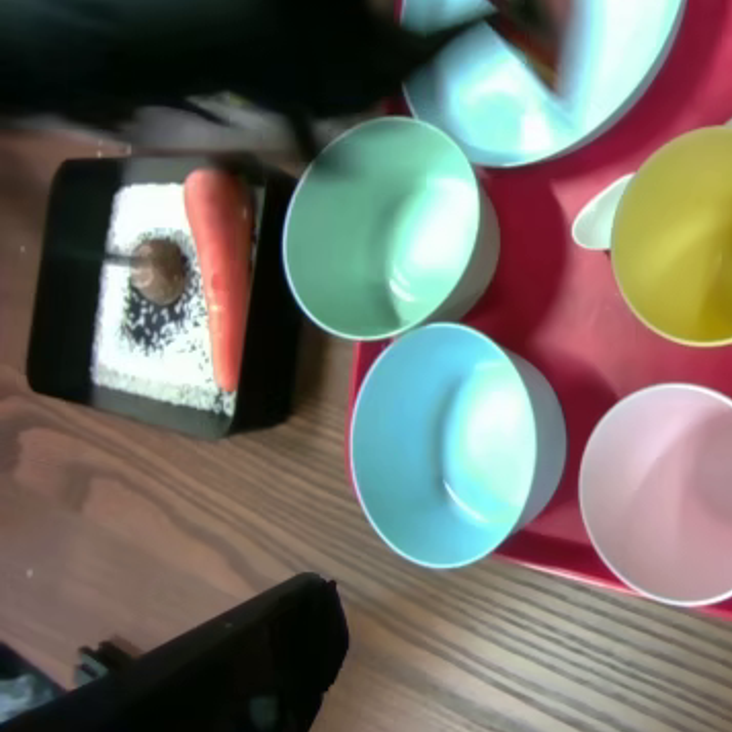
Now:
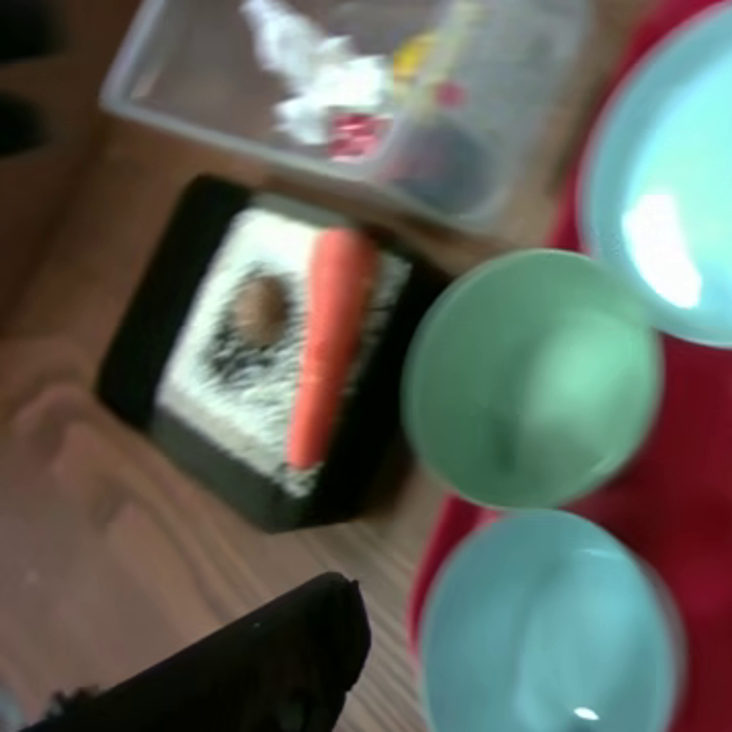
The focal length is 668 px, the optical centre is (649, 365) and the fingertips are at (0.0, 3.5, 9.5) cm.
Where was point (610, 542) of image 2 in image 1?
[483, 342]
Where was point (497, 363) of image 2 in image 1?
[359, 234]
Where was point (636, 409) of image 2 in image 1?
[481, 234]
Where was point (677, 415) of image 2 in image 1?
[518, 232]
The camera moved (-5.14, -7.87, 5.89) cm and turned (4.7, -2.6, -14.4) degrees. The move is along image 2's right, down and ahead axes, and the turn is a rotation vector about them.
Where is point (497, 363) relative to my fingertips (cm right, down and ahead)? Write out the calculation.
Match in image 1: (359, 234)
Lens distortion: small
With the camera's turn undone = (359, 234) rotated by (-4.7, 2.6, 14.4) degrees = (432, 230)
Shift in y = 230 - 363 = -133 px
Pixels from centre = 230 - 365 = -135 px
Depth = (focal length × move down - pixels from centre × move ahead) / shift = (668 × (-7.87) - (-135) × 5.89) / (-133) = (-5257.16 - (-795.15)) / (-133) = -4462.01 / (-133) = 33.5 cm
Right of the camera = (x - centre x) × depth / focal length = (497 - 649) × 33.5 / 668 = -7.6 cm
Down from the camera = (y - centre y) × depth / focal length = (363 - 365) × 33.5 / 668 = -0.1 cm
From the fingertips = (right, down, depth) - fingertips = (-7.6, -0.1, 33.5) - (0.0, 3.5, 9.5) = (-7.6, -3.6, 24.0) cm
Between the fingers? no
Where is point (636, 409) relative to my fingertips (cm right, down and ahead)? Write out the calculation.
Match in image 1: (481, 234)
Lens distortion: small
With the camera's turn undone = (481, 234) rotated by (-4.7, 2.6, 14.4) degrees = (545, 258)
Shift in y = 258 - 409 = -151 px
Pixels from centre = 258 - 365 = -107 px
Depth = (focal length × move down - pixels from centre × move ahead) / shift = (668 × (-7.87) - (-107) × 5.89) / (-151) = (-5257.16 - (-630.23)) / (-151) = -4626.93 / (-151) = 30.6 cm
Right of the camera = (x - centre x) × depth / focal length = (636 - 649) × 30.6 / 668 = -0.6 cm
Down from the camera = (y - centre y) × depth / focal length = (409 - 365) × 30.6 / 668 = 2.0 cm
From the fingertips = (right, down, depth) - fingertips = (-0.6, 2.0, 30.6) - (0.0, 3.5, 9.5) = (-0.6, -1.5, 21.1) cm
Between the fingers? no
